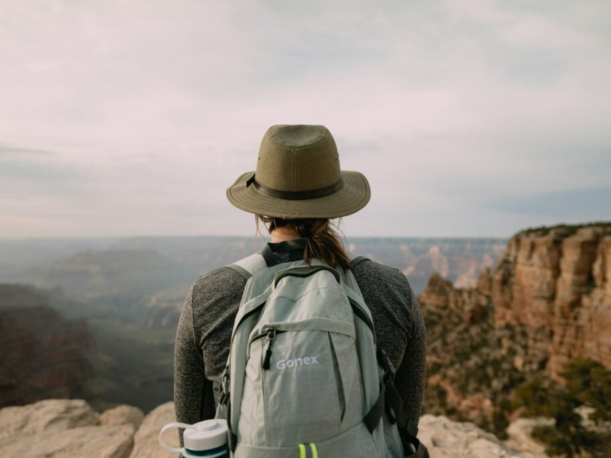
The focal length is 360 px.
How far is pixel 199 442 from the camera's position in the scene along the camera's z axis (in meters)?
1.38

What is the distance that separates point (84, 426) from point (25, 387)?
65.4m

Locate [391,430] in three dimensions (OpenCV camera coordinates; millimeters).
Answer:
(376, 884, 1607)

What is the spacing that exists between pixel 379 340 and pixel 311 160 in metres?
0.94

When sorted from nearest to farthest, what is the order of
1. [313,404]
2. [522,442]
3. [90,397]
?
[313,404]
[522,442]
[90,397]

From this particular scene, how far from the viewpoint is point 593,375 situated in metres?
13.7

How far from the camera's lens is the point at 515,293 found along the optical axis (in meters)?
27.6

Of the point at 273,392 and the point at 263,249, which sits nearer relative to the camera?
the point at 273,392

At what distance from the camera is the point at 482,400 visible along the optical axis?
23.6 meters

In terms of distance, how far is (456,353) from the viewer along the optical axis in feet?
93.3

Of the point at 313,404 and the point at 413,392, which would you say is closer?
the point at 313,404

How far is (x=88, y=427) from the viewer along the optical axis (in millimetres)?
4972

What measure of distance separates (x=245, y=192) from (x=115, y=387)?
84126mm

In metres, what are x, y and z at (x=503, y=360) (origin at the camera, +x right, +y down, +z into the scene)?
(13.73, 9.13, 25.52)

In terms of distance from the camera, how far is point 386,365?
1620 millimetres

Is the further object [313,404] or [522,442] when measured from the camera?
[522,442]

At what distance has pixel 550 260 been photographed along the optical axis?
23773 mm

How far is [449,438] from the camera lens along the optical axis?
499cm

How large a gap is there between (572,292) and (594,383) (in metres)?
10.2

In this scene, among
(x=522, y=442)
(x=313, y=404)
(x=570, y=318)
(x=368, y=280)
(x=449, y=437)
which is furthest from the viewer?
(x=570, y=318)

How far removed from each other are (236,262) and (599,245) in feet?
82.8

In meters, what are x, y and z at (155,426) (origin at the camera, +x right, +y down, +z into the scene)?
(-2.08, 2.74, 5.03)

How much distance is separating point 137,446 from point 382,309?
439 centimetres
